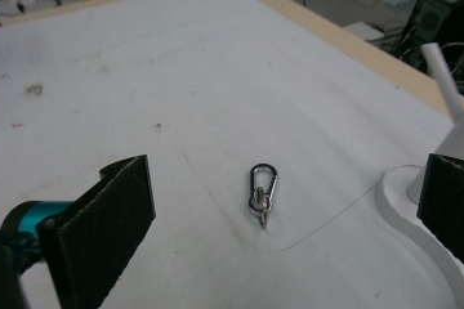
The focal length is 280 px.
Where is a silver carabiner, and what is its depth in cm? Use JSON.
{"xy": [259, 202], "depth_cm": 21.2}
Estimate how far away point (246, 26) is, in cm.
39.5
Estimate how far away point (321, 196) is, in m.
0.22
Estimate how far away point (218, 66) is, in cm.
33.2
